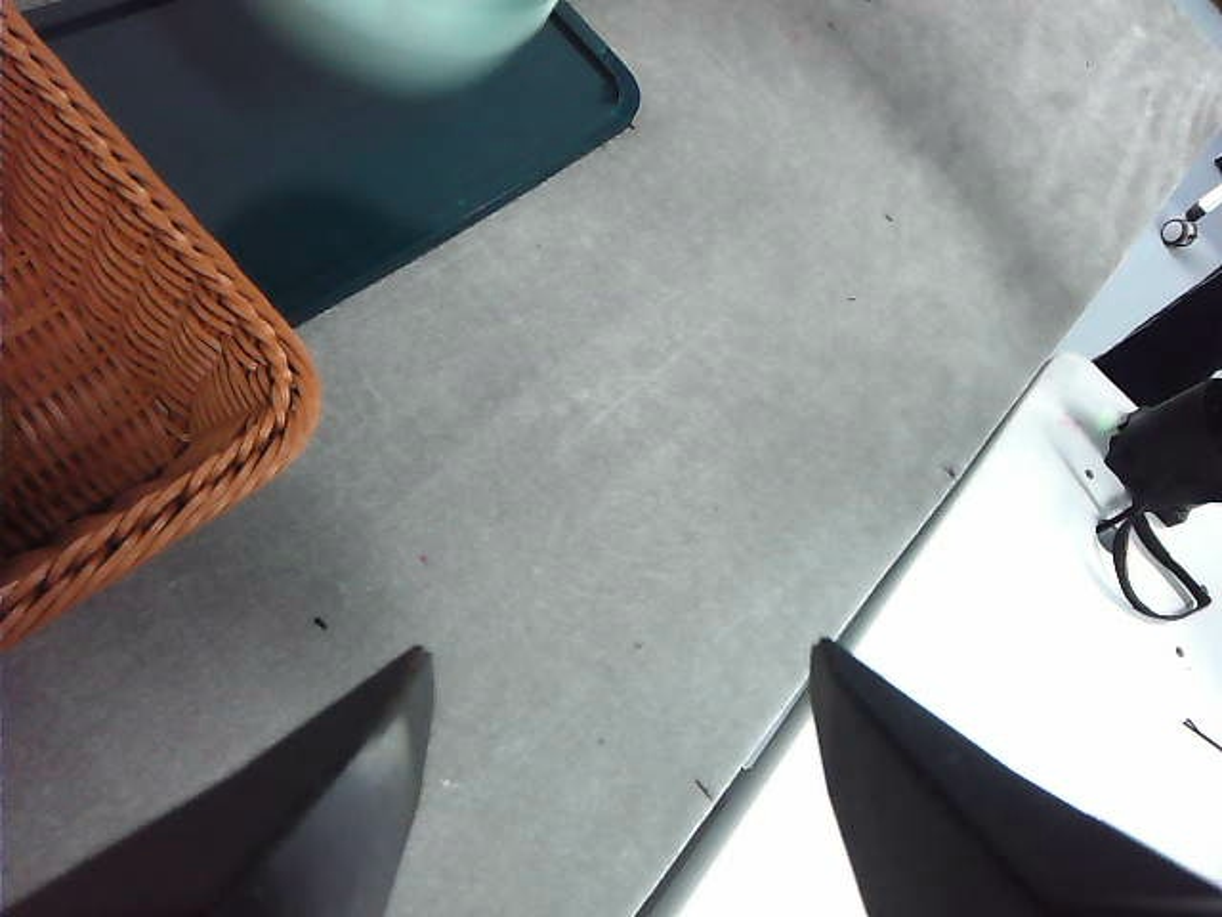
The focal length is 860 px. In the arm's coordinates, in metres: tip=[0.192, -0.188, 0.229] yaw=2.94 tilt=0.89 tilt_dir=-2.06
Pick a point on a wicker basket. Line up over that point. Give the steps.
Wicker basket: pixel (159, 390)
Spot straight below the gripper: (428, 815)
Gap right in the image ≈ -0.109 m
Gap up in the image ≈ 0.132 m
Image right, in the arm's axes = (cos(yaw), sin(yaw)) = (cos(2.94), sin(2.94)) = (-0.980, 0.200)
Image up, in the arm's axes = (-sin(yaw), cos(yaw)) = (-0.200, -0.980)
Move = gap right * image right + gap up * image up = -0.109 * (-0.980, 0.200) + 0.132 * (-0.200, -0.980) = (0.080, -0.151) m
New position = tip + move = (0.192, -0.188) + (0.080, -0.151) = (0.272, -0.339) m
Distance to move = sqrt(0.080^2 + (-0.151)^2) = 0.171 m
Already lined up (within 0.02 m)? 0.171 >= 0.02, so no
